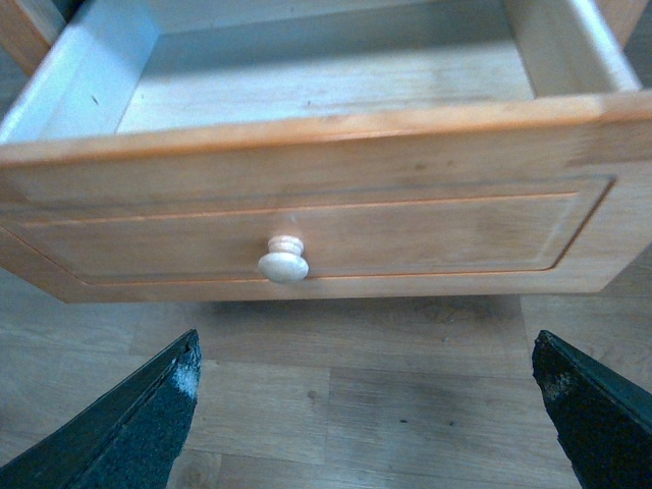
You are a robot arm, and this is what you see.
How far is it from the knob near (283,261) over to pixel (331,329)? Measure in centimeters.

35.6 centimeters

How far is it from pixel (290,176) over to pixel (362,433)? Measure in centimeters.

38.7 centimeters

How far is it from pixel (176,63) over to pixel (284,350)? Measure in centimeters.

35.2 centimeters

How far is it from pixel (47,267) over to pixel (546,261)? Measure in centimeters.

28.5 centimeters

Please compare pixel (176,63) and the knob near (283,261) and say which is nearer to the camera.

the knob near (283,261)

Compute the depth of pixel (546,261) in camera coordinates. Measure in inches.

8.4 inches

